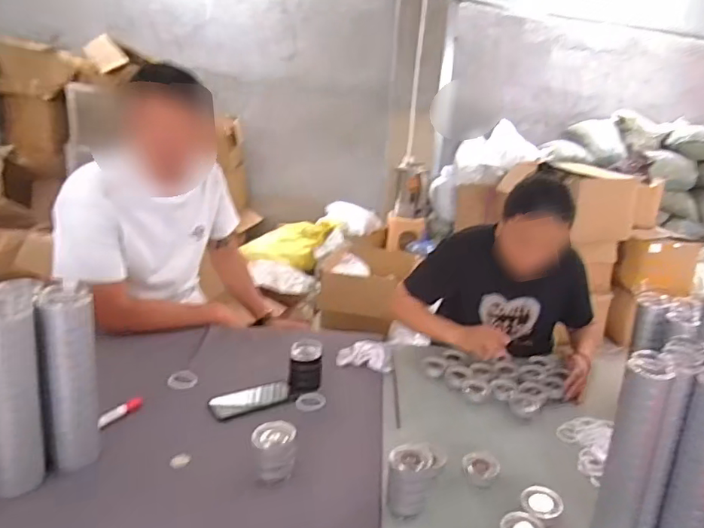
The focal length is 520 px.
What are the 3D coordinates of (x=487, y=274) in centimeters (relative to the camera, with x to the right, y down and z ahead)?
(35.4, 2.8, 131.7)

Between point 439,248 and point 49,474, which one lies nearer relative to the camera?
point 49,474

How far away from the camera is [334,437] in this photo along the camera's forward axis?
99.8 centimetres

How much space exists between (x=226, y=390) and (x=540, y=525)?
66.3 centimetres

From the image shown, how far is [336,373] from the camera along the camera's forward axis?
1211mm

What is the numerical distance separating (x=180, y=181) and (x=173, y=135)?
131 millimetres

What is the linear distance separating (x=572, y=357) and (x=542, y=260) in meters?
0.240

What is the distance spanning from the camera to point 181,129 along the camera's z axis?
1.336 meters

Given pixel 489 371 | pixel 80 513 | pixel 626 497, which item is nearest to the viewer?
pixel 626 497

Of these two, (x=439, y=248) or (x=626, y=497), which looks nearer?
(x=626, y=497)

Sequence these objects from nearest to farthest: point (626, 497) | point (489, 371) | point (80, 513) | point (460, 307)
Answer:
point (626, 497)
point (80, 513)
point (489, 371)
point (460, 307)

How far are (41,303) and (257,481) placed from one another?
413 mm

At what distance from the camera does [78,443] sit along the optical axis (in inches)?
35.81

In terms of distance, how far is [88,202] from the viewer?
1.300 m

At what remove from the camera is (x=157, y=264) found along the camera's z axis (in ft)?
4.781

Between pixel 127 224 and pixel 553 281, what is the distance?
1.080 m

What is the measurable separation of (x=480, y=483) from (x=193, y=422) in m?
0.533

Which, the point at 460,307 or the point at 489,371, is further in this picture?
the point at 460,307

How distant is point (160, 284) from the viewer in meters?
1.478

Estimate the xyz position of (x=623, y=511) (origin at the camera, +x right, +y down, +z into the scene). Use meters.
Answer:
(0.413, 0.377, 0.750)

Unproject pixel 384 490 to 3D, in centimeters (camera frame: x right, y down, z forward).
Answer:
(5.8, 36.4, 85.6)

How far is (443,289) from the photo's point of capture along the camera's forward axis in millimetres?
1358

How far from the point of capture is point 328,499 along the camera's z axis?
2.775 ft
